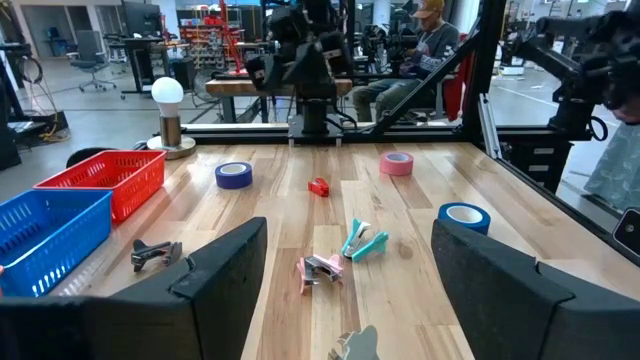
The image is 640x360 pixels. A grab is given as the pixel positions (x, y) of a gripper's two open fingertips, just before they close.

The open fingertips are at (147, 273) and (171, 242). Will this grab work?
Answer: Yes

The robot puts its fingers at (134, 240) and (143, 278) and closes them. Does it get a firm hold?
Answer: Yes

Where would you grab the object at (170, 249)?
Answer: [[122, 262], [192, 250]]

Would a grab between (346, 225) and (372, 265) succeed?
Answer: Yes

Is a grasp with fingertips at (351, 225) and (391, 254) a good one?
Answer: Yes

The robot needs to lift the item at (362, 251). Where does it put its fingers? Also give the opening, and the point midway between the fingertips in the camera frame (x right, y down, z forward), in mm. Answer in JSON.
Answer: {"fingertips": [[339, 231], [379, 260]], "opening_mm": 71, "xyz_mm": [43, 74, 391]}

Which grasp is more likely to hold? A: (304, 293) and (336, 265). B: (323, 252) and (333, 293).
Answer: B

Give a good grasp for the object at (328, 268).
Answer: [[291, 275], [350, 269]]

